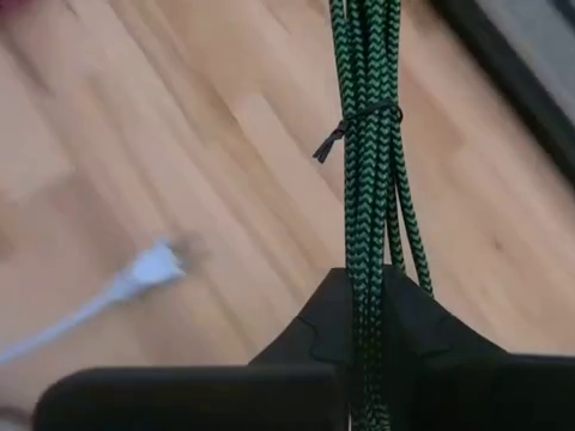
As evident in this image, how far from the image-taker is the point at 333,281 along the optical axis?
92mm

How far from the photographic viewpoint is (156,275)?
0.219 meters

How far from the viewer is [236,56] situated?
10.14 inches

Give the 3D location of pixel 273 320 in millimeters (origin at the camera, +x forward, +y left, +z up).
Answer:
(231, 8, -62)

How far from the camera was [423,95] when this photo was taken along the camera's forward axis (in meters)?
0.255

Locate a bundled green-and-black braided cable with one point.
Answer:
(363,143)

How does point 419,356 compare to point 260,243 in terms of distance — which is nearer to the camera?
point 419,356

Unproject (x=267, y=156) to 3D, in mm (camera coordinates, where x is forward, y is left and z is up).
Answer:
(247, 12, 37)

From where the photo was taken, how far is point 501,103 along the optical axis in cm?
25.4

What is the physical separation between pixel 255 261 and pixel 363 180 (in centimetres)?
15.0

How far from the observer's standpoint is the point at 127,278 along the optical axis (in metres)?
0.218

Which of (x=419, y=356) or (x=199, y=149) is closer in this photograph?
(x=419, y=356)

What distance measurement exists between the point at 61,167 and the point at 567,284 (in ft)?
1.066

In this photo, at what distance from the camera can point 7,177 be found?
24.4 cm

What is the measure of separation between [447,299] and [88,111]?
0.251 metres

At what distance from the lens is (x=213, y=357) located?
0.228m

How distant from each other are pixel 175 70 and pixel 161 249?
0.385ft
